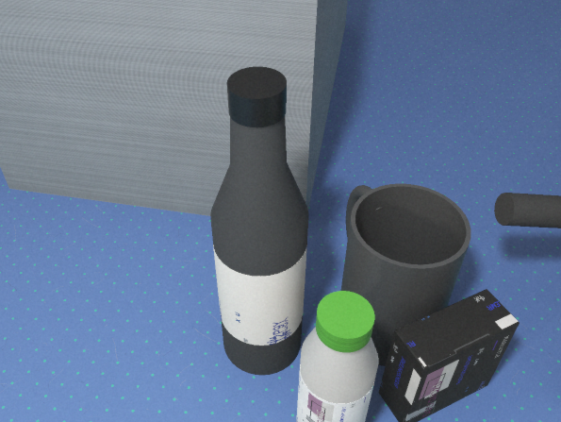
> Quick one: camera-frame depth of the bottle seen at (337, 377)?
about 12.4 inches
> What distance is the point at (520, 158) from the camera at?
about 24.0 inches
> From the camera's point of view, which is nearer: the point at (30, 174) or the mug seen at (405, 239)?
the mug seen at (405, 239)
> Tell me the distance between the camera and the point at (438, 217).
about 16.2 inches
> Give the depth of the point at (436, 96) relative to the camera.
about 27.1 inches
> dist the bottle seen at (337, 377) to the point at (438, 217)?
about 6.0 inches
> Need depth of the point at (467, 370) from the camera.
about 15.1 inches
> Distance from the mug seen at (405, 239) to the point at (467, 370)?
about 4.1 inches
